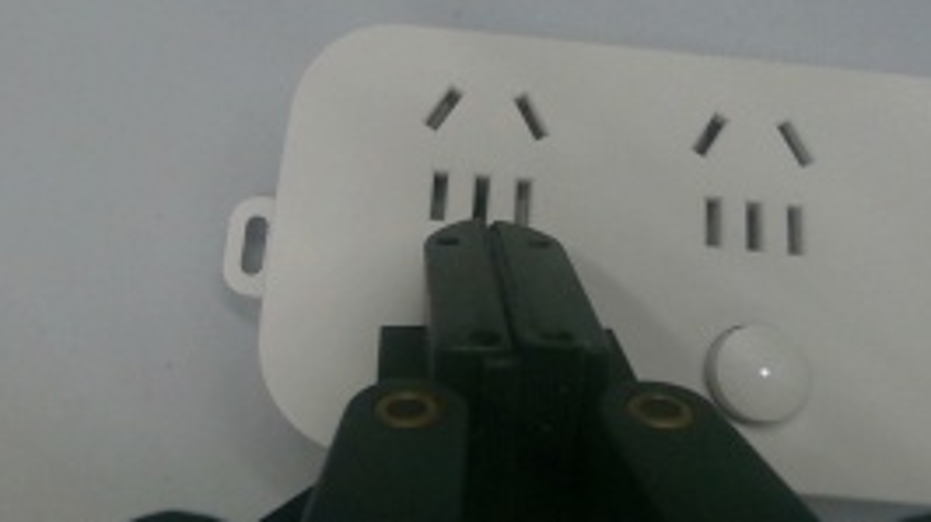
> To slide the white power strip toward the centre of the photo, which side of it should you push on, right or left?
right
> If I poke the white power strip on its right side, will it slide toward the centre of the photo?
yes
> If only the left half of the picture were kept, would the round button near <761, 373> be cropped out?
yes
